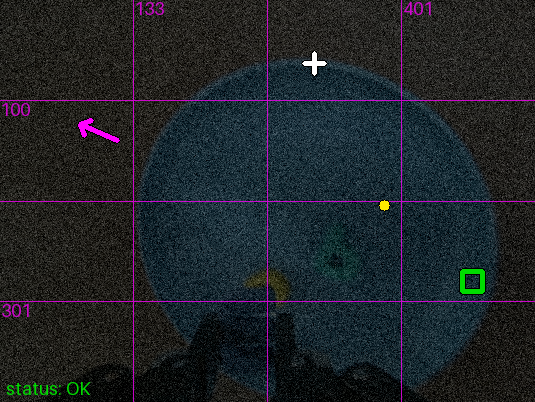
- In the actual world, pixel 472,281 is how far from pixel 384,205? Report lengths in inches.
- 2.3 inches.
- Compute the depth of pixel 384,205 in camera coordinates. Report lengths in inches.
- 7.8 inches.
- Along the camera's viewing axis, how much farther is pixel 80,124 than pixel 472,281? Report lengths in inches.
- 2.7 inches.
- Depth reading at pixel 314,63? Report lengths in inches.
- 6.9 inches.
